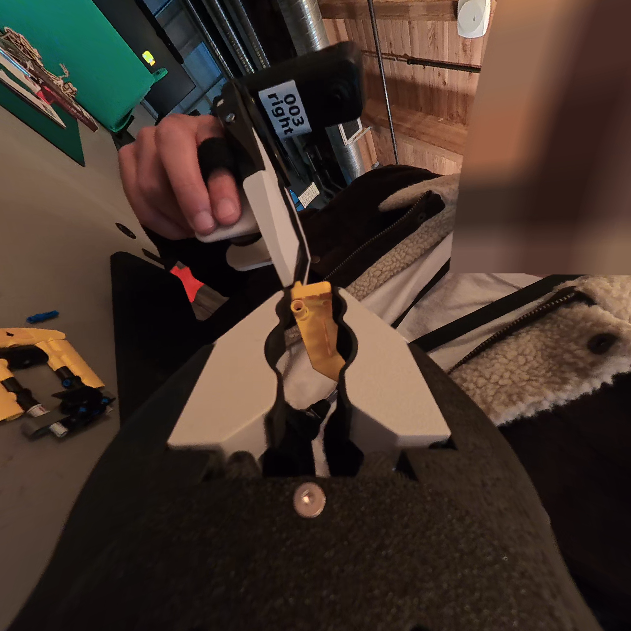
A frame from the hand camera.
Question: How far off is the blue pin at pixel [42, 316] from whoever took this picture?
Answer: 0.209 m

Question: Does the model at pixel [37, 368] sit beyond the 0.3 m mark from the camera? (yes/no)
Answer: no

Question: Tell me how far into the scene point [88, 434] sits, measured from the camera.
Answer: 0.178 m

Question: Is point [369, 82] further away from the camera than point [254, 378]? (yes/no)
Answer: yes

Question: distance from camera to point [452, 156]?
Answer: 3.086 m

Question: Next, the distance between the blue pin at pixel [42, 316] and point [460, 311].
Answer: 0.361 m

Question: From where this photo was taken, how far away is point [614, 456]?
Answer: 0.159 m

